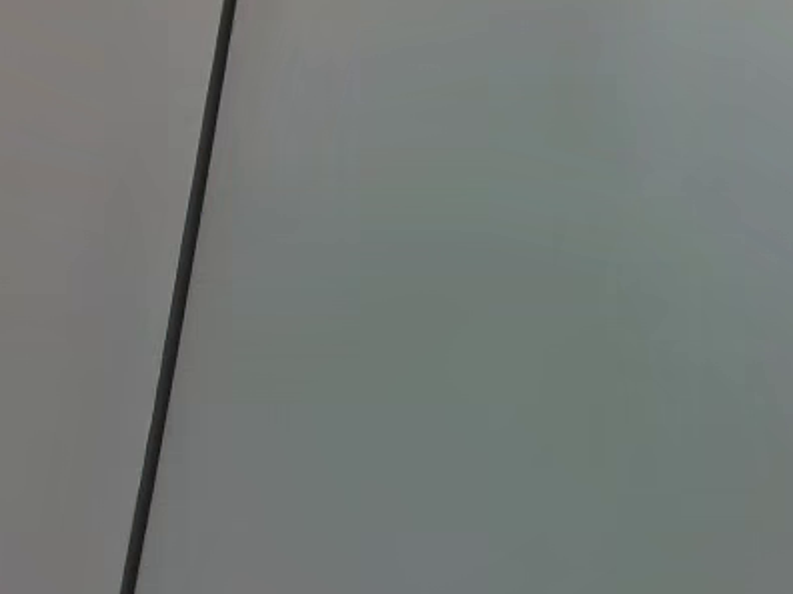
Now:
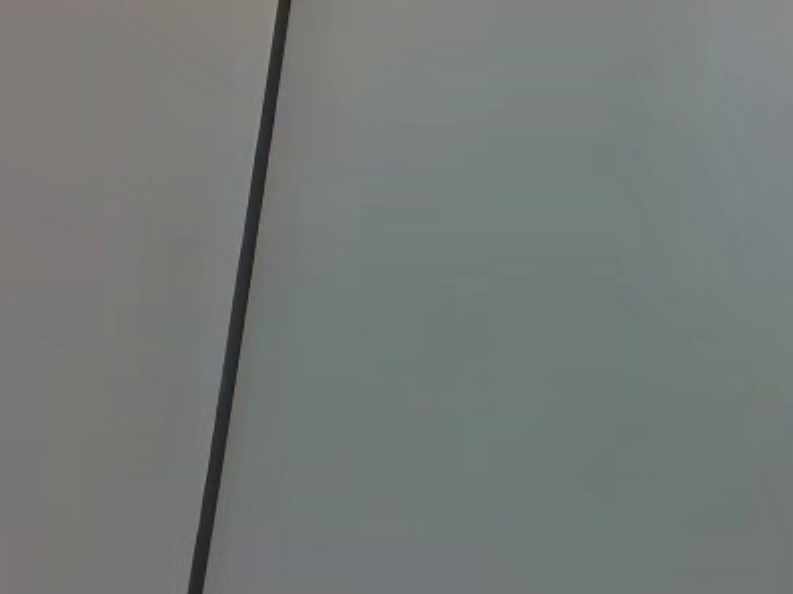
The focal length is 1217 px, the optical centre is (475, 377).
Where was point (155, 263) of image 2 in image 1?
[95, 243]
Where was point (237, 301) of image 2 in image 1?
[178, 284]
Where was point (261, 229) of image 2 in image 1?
[204, 212]
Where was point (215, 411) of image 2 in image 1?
[153, 394]
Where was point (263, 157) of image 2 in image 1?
[207, 139]
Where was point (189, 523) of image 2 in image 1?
[125, 505]
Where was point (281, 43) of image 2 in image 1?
[228, 24]
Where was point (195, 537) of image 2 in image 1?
[131, 519]
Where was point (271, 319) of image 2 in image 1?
[212, 303]
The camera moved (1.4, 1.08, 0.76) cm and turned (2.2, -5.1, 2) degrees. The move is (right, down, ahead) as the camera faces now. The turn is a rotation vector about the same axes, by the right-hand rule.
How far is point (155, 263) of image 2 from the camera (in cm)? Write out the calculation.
Match in image 1: (95, 243)
Lens distortion: small
Corrected for the turn = (95, 243) rotated by (-2.2, 5.1, -2) degrees = (209, 304)
Parallax in x = 209 − 155 = 54 px
Pixels from centre = 209 − 475 = -266 px
Depth = (focal length × move right − pixels from centre × move ahead) / parallax = (1217 × 1.4 − (-266) × 0.76) / 54 = (1703.8 − (-202.16)) / 54 = 1905.96 / 54 = 35.3 cm
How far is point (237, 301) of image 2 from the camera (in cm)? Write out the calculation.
Match in image 1: (178, 284)
Lens distortion: small
Corrected for the turn = (178, 284) rotated by (-2.2, 5.1, -2) degrees = (289, 340)
Parallax in x = 289 − 237 = 52 px
Pixels from centre = 289 − 475 = -186 px
Depth = (focal length × move right − pixels from centre × move ahead) / parallax = (1217 × 1.4 − (-186) × 0.76) / 52 = (1703.8 − (-141.36)) / 52 = 1845.16 / 52 = 35.5 cm
